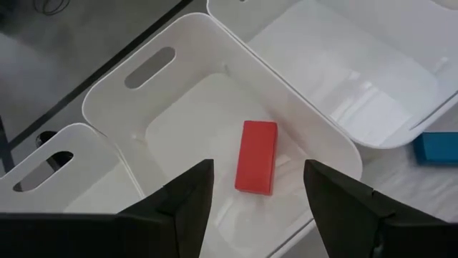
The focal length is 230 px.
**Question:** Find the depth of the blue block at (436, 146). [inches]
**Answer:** 7.2 in

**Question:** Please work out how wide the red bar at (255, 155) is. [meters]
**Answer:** 0.031 m

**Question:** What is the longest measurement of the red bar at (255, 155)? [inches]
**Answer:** 2.5 in

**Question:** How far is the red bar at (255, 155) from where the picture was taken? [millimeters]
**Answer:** 195 mm

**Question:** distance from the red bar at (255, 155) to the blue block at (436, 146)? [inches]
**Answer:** 5.7 in

